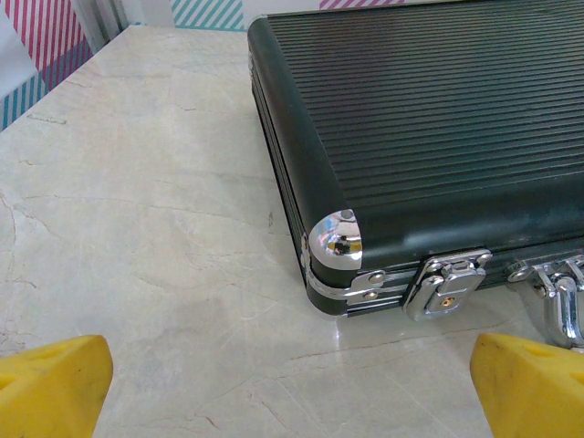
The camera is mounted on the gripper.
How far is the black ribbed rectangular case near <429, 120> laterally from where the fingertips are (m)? Right: 0.063m
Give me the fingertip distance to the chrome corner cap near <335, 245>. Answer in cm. 4.3cm
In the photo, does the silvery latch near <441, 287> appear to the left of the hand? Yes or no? No
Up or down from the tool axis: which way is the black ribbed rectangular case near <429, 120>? Up
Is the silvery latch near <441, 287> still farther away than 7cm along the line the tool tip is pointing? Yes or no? No
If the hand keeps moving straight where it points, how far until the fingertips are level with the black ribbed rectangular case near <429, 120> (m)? 0.095m
